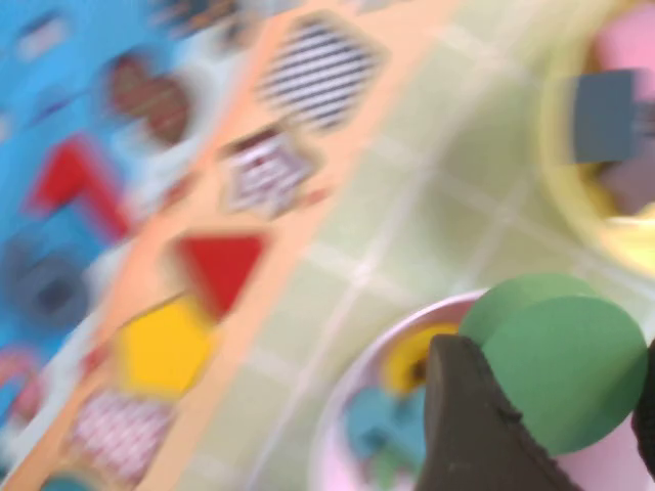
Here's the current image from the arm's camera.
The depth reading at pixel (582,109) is 226 mm.
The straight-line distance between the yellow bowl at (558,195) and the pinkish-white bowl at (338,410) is 115 mm.
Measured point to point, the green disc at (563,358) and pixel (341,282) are 141 mm apart.
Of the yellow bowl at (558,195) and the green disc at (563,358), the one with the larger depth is the yellow bowl.
